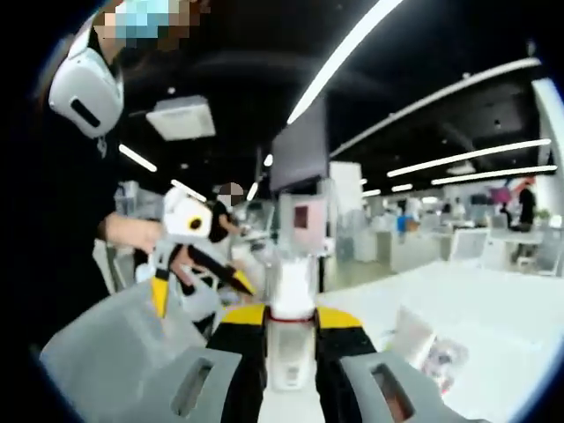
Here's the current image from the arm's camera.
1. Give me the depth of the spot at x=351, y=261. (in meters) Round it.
3.86 m.
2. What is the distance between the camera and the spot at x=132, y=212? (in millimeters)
3578 mm from the camera.
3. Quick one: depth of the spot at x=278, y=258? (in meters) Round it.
Maybe 0.11 m.
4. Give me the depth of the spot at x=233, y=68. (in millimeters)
The depth is 1578 mm.
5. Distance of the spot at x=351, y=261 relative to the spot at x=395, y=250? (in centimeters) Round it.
That's roughly 137 cm.
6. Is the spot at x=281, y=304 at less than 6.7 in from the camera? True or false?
True.
